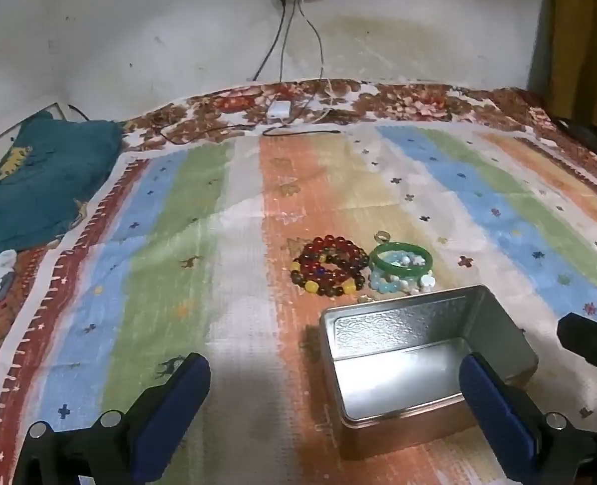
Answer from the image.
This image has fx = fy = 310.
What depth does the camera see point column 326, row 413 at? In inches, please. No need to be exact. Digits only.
8
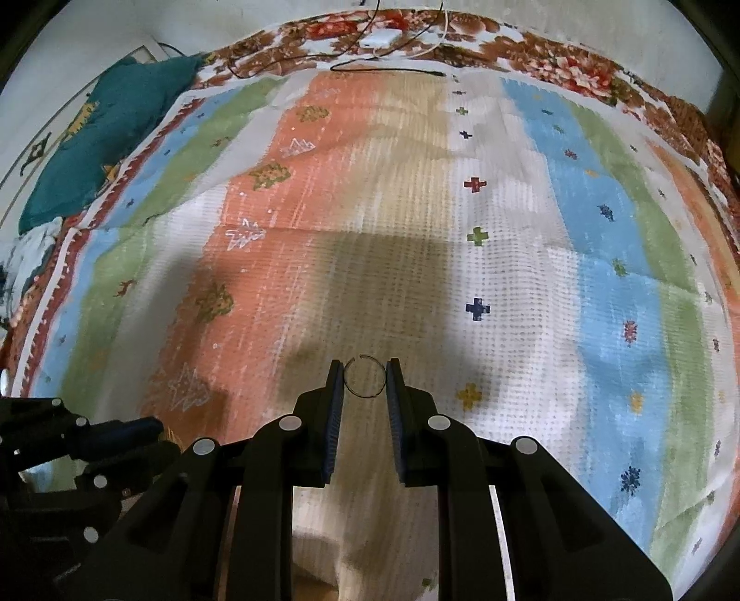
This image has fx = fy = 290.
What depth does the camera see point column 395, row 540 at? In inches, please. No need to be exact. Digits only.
5
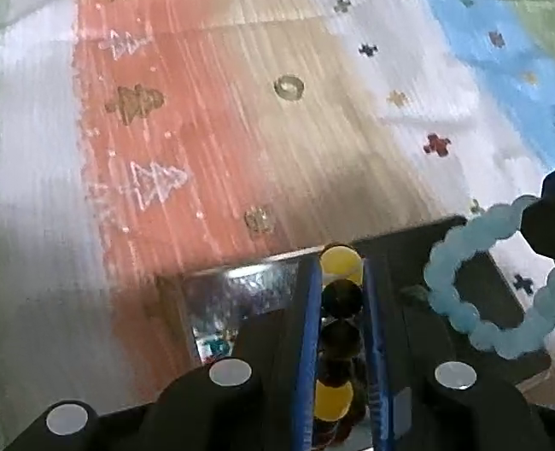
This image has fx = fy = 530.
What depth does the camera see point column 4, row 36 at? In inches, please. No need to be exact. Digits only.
14
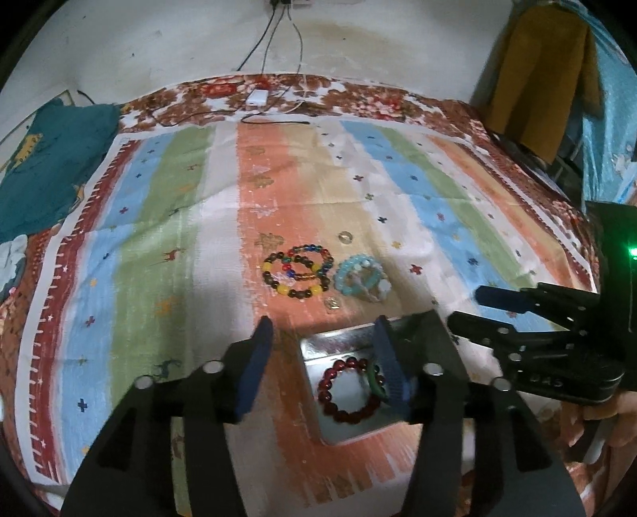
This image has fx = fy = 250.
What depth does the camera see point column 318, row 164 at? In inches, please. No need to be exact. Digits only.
19
